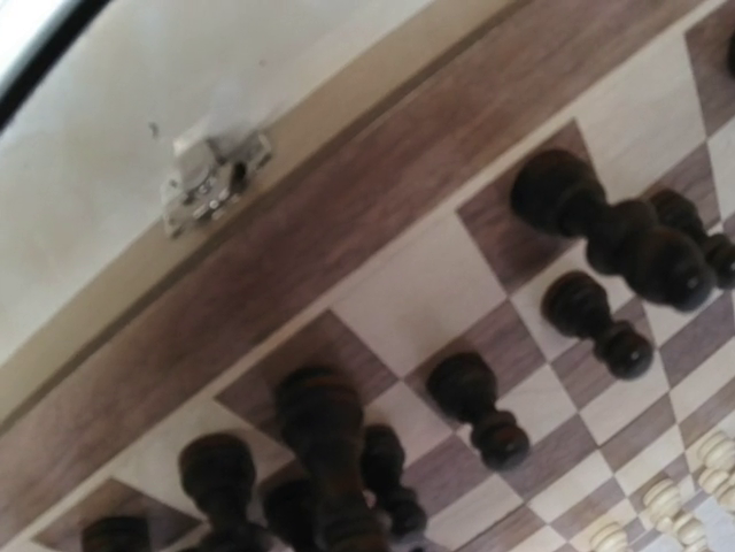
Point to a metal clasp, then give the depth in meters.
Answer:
(215, 175), 0.103 meters

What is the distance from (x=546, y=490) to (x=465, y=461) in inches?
1.89

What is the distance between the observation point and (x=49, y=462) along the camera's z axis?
111 millimetres

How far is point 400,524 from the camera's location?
4.71 inches

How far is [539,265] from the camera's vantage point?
0.418ft

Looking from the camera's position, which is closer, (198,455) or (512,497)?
(198,455)

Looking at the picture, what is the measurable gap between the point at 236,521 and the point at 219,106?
0.080 metres

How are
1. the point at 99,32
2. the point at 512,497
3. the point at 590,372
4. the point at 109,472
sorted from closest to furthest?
the point at 99,32
the point at 109,472
the point at 590,372
the point at 512,497

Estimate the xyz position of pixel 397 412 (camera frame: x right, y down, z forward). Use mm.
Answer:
(9, 32, 138)

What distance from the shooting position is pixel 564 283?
131mm

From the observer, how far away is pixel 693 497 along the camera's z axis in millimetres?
258

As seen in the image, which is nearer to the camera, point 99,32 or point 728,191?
point 99,32

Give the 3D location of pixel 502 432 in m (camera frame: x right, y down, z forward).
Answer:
(0.029, 0.032, 0.116)

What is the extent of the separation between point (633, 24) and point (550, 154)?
0.030 m

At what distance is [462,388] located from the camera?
12.8 cm

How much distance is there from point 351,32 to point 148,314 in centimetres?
6.5

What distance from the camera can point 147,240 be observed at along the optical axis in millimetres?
113

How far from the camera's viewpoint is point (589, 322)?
12.5 cm
